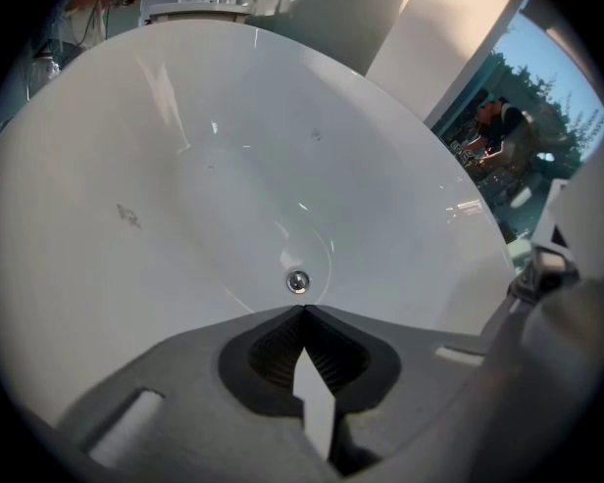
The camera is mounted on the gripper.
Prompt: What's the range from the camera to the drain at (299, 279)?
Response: 42.3 cm

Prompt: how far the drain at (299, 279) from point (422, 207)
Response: 37.9 cm

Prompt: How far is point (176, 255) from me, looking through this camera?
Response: 33.3 cm

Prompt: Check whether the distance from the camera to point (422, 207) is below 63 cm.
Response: Yes

